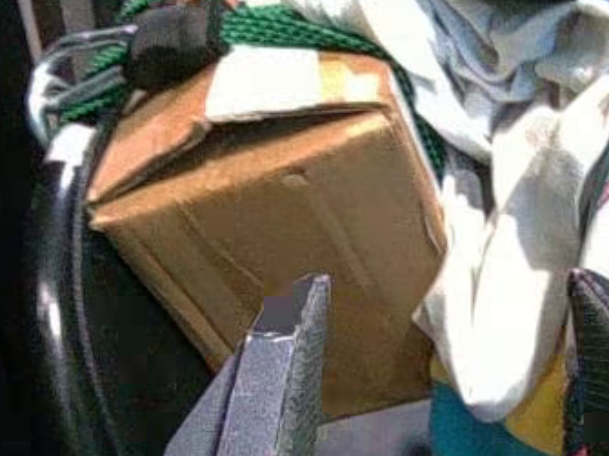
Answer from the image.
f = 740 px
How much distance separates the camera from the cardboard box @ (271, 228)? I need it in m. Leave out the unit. 0.246
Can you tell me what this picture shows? A gripper's jaws reach toward a worn brown cardboard box surrounded by green cord, pale cloth and a shiny black curved object.
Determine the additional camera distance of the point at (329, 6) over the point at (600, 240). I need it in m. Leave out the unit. 0.047
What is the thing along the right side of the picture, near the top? It is a crumpled piece of white or pale fabric.
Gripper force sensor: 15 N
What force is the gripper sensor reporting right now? The gripper force sensor reads 15 N.
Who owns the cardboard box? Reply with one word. Unknown
